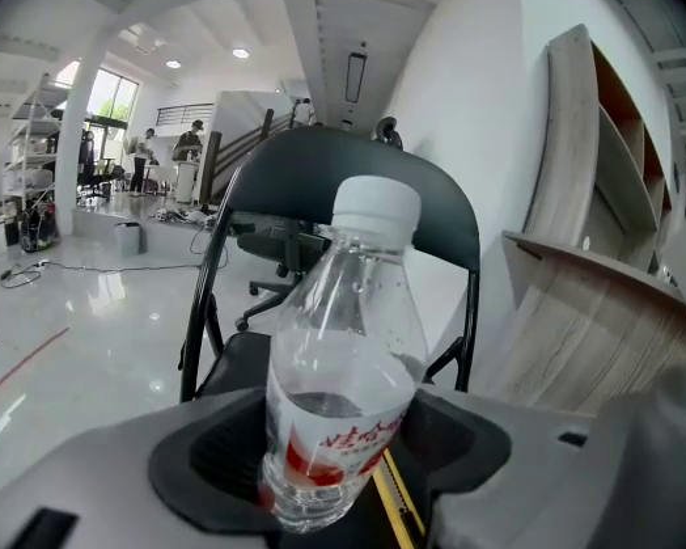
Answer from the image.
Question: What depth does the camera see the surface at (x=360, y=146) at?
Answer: Looks like 29.4 centimeters.

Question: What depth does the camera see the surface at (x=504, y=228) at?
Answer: Looks like 34.5 centimeters.

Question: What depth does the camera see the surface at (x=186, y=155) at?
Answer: Looks like 256.4 centimeters.

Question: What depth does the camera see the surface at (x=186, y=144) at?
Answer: Looks like 254.1 centimeters.

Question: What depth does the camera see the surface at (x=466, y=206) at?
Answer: Looks like 32.8 centimeters.

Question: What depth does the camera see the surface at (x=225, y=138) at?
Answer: Looks like 275.8 centimeters.

